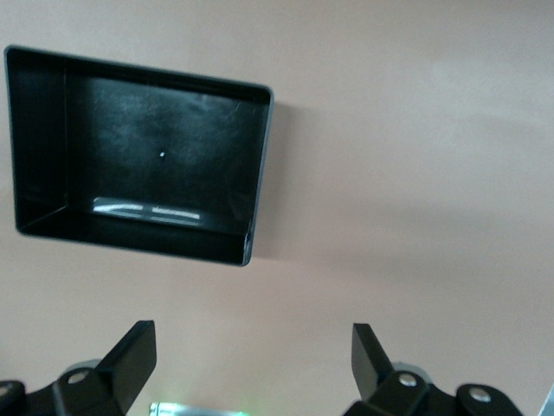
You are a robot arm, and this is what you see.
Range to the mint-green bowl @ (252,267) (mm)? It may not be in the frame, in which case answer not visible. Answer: not visible
What depth does the camera see the surface at (317,139) at (mm)? Answer: 515 millimetres
Give a pixel on the box, and its distance along the optical axis in mm. It may not be in the frame, in which case answer not visible. Answer: (163,156), 517 millimetres
How far is the surface at (295,354) from where the picture was taken (mm)? Answer: 610 millimetres
